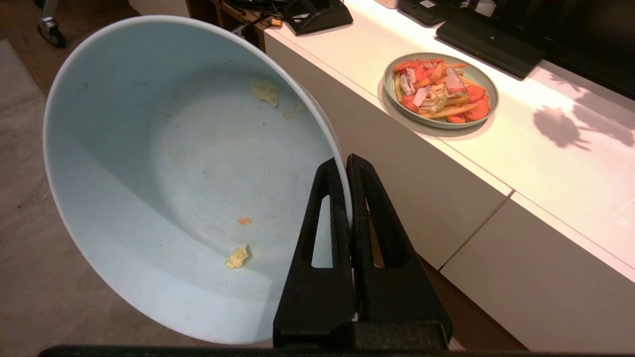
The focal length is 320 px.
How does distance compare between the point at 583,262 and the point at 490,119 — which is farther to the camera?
the point at 490,119

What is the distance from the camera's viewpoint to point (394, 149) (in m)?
0.587

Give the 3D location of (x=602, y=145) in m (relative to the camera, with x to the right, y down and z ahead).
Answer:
(0.474, -0.061, 0.523)

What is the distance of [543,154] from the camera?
19.92 inches

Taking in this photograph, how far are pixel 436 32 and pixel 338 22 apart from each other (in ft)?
0.691

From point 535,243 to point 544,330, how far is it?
204mm

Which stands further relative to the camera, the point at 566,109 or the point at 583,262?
the point at 566,109

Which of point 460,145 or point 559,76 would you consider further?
point 559,76

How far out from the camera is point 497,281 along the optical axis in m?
0.575

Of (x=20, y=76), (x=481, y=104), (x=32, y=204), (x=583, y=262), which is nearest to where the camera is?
(x=583, y=262)

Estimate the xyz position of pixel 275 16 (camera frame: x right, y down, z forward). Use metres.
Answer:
(-0.090, -0.369, 0.713)

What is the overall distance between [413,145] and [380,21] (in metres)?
0.355

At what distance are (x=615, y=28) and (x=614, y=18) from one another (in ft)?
0.056

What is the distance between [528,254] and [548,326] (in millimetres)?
159

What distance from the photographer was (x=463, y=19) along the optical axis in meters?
0.694

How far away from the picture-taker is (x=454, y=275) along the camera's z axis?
0.665 m

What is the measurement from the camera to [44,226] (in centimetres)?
85.9

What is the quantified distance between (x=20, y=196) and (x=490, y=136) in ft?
3.929

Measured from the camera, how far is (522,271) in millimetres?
517

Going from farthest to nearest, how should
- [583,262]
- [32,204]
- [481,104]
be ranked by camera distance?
[32,204]
[481,104]
[583,262]

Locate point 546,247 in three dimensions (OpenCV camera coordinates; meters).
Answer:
(0.333, 0.095, 0.456)

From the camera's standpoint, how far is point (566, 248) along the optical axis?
0.433m

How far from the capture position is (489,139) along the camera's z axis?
1.709 feet
